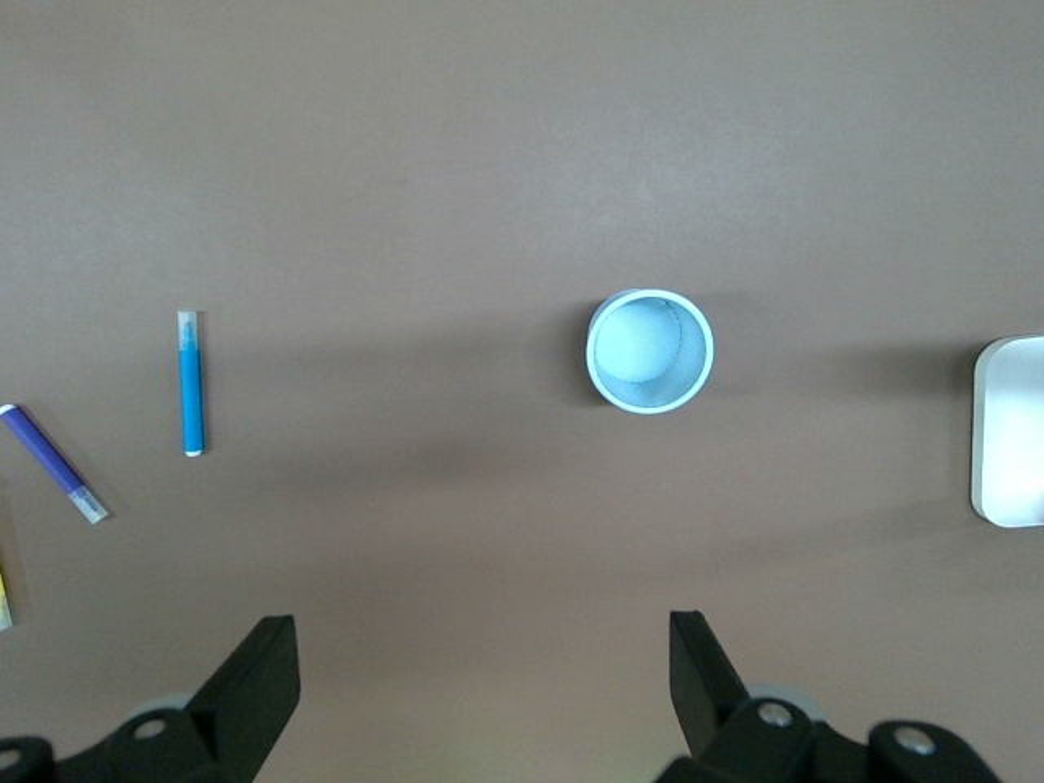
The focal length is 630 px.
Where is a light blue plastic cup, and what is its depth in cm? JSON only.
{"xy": [650, 341], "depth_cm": 54.0}
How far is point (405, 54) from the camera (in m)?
0.501
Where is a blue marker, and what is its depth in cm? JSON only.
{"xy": [186, 317], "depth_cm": 55.0}
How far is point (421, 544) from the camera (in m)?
0.594
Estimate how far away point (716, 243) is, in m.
0.524
